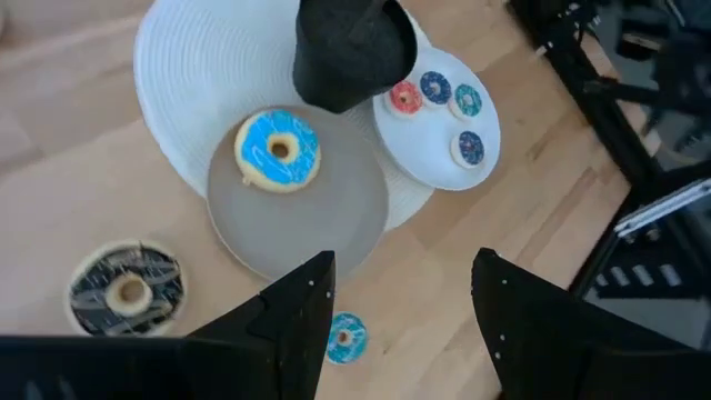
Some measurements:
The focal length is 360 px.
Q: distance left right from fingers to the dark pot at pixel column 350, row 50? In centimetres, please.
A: The lateral offset of the dark pot at pixel column 350, row 50 from the gripper fingertips is 1.9 cm to the left.
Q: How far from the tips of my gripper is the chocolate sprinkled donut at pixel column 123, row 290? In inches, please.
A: Right now, the chocolate sprinkled donut at pixel column 123, row 290 is 10.1 in from the gripper tips.
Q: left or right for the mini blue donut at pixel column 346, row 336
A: From the hand's current position, the mini blue donut at pixel column 346, row 336 is to the left.
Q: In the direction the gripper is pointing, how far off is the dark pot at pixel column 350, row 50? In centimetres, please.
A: Looking down the gripper's axis, the fingertips are behind the dark pot at pixel column 350, row 50 by 27.5 cm.
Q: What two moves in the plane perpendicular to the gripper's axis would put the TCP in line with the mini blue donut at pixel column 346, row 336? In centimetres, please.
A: In the gripper's frame, pointing the fingers straight at the mini blue donut at pixel column 346, row 336 calls for a shift of 2.3 cm to the left and 18.5 cm down.
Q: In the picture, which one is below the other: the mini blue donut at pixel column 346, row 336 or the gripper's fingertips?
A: In the picture, the mini blue donut at pixel column 346, row 336 is below the gripper's fingertips.
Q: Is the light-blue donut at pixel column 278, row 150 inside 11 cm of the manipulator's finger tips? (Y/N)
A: N
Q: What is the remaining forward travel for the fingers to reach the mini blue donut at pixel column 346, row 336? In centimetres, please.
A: The forward distance from the fingertips along the gripper's axis to the mini blue donut at pixel column 346, row 336 is 18.8 cm.
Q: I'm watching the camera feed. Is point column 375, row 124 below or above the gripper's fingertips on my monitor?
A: Point column 375, row 124 appears above the gripper's fingertips in the frame.
